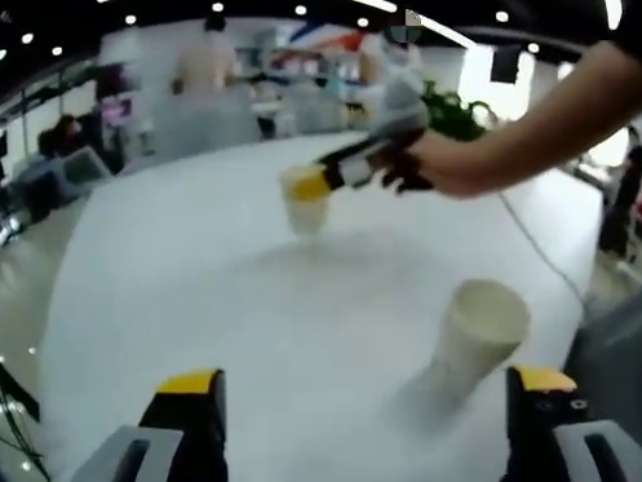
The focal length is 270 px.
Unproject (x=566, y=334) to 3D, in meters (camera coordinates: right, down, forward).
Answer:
(0.347, 0.132, 0.259)

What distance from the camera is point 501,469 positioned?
140 millimetres

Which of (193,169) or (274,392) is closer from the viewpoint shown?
(274,392)

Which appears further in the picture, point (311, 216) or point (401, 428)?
point (311, 216)

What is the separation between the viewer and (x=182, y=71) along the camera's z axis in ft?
5.770

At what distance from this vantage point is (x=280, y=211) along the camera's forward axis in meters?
0.553

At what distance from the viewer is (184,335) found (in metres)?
0.287

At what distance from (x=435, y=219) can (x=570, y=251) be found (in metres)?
0.356

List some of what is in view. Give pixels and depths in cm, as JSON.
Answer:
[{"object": "white table", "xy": [240, 312], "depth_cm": 32.2}]

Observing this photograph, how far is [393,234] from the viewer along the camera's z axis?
1.585ft

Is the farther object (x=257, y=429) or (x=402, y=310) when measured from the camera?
(x=402, y=310)

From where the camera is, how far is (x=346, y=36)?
4.524 metres

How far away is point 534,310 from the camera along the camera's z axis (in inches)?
12.09

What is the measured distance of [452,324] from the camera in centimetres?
18.4

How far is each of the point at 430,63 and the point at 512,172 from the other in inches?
255.82

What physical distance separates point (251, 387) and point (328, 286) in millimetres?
173

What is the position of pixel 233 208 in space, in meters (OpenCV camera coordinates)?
(-0.188, -0.069, 0.563)

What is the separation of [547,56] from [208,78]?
5.518m
